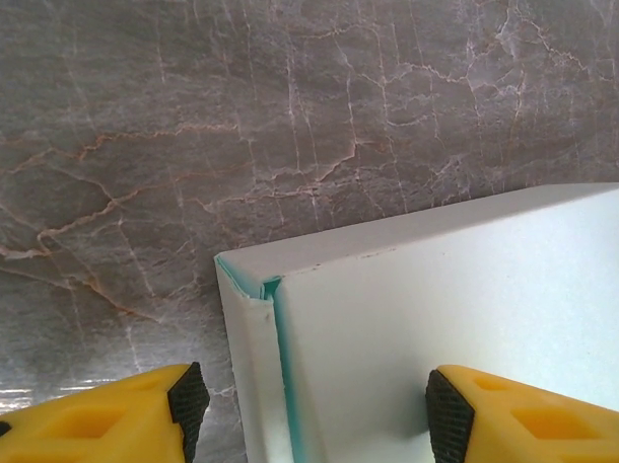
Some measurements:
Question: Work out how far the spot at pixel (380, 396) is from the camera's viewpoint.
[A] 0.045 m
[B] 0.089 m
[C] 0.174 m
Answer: [B] 0.089 m

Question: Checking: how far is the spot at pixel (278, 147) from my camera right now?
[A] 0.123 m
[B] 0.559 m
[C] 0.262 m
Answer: [A] 0.123 m

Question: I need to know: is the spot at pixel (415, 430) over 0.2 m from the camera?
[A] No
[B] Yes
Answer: [A] No

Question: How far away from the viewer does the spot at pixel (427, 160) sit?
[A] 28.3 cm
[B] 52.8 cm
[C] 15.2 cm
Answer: [C] 15.2 cm

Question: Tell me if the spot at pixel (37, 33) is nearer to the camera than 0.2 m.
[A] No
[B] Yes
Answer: [B] Yes

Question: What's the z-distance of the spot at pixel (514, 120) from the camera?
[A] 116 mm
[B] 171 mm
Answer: [B] 171 mm

